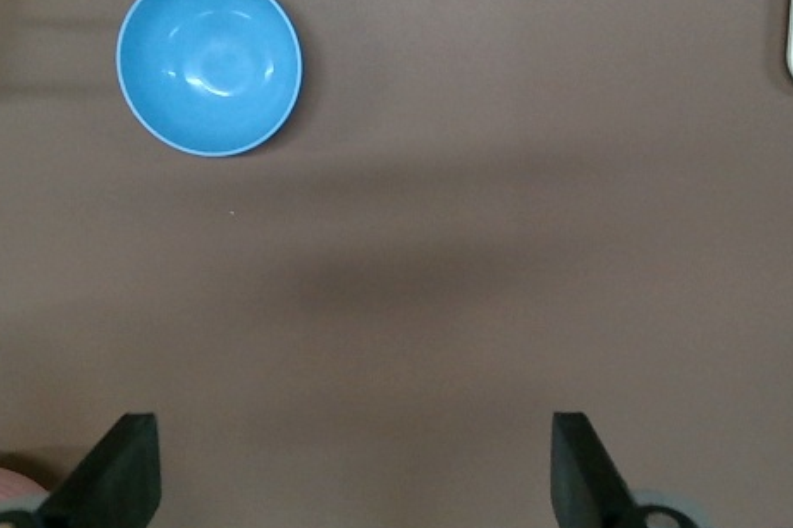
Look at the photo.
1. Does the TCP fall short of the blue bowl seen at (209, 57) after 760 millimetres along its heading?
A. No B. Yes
A
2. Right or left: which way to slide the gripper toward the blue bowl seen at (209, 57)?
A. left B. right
A
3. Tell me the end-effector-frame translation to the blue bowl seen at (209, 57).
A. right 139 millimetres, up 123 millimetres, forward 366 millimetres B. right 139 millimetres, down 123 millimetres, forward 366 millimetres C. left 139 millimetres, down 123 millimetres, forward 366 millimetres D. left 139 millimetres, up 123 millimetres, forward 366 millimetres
D
